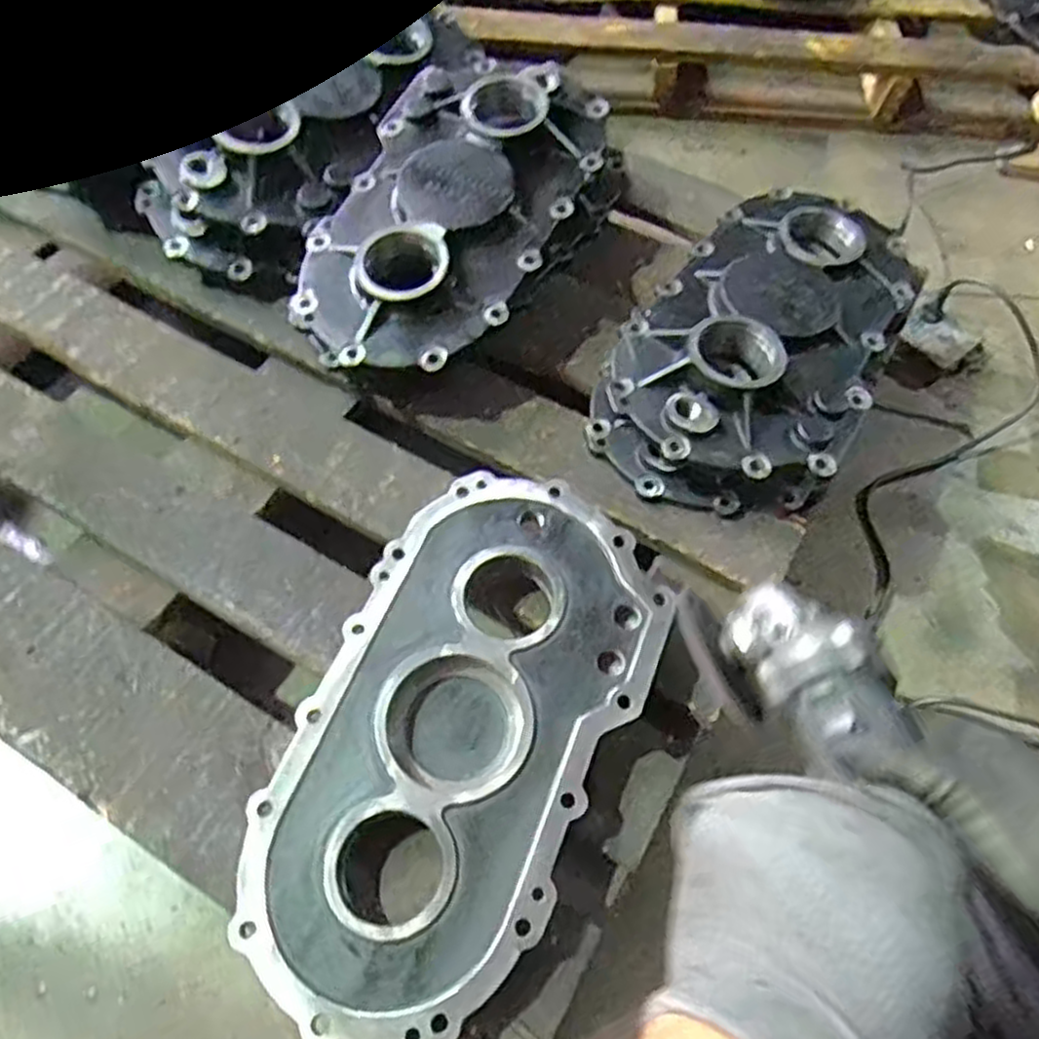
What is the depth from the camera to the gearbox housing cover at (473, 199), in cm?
76.3
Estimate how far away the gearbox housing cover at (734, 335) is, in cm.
76.4
